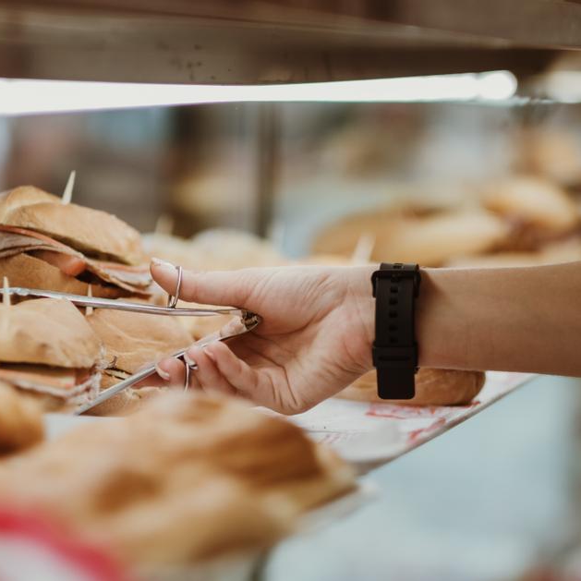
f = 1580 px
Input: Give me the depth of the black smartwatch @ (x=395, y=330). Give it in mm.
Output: 869 mm.
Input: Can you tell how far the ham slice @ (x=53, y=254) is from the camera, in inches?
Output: 33 in.
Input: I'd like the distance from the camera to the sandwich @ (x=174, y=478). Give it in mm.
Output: 550 mm.
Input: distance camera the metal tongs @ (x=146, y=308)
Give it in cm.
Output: 83 cm.
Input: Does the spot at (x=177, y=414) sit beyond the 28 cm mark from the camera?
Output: Yes.
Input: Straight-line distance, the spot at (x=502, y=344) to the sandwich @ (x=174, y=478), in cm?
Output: 37 cm.
